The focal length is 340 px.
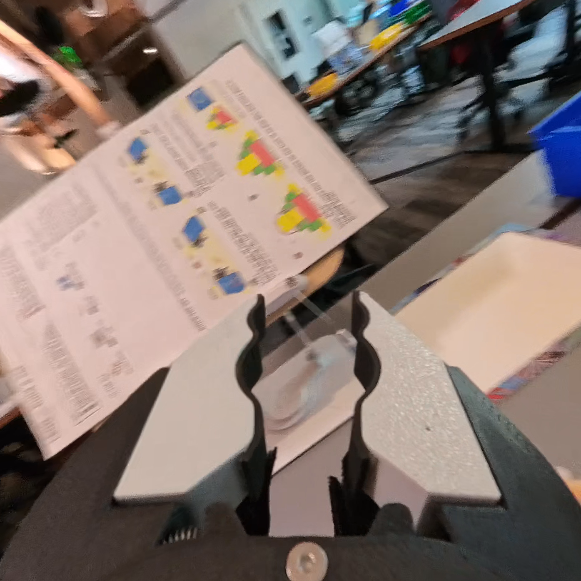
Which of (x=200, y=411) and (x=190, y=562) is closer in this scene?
(x=190, y=562)

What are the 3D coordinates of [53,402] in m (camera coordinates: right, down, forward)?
(-0.250, 0.123, 0.362)

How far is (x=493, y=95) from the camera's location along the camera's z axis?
2.115m

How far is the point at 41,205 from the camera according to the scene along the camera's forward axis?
43.7cm

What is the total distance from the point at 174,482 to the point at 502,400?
0.341 metres

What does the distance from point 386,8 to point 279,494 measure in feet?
22.088

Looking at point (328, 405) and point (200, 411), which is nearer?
point (200, 411)

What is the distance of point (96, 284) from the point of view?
39.2cm

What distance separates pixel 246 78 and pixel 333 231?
0.221 m

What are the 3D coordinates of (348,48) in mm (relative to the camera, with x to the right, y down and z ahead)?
(703, -2730, 4237)

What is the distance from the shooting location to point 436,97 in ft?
13.491

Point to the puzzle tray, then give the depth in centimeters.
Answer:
(516, 300), 38.6 centimeters

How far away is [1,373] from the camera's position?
1720 millimetres

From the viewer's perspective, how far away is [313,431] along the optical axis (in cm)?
39.6

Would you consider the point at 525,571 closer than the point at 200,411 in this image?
Yes

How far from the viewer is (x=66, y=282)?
0.400 metres

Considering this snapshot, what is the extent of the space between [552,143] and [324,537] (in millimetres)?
562

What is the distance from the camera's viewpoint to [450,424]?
7.0cm
